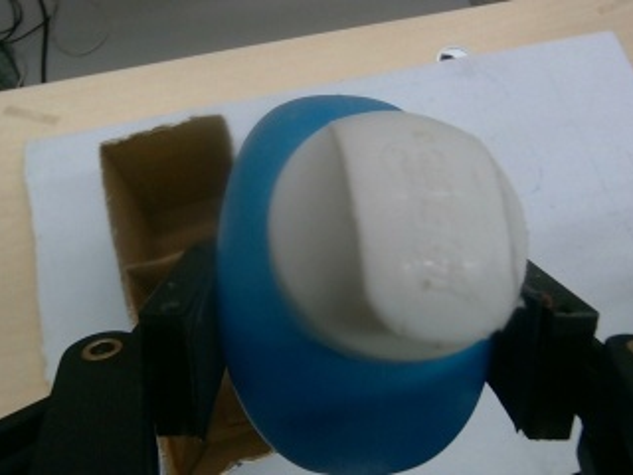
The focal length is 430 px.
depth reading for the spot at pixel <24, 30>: 1282 mm.
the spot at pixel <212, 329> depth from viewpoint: 80 mm.
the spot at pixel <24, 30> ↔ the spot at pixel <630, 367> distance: 1672 mm.
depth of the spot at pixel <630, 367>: 64 mm.
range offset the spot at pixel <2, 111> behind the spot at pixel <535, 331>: 429 mm.
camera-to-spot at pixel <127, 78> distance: 534 mm.
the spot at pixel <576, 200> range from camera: 535 mm.
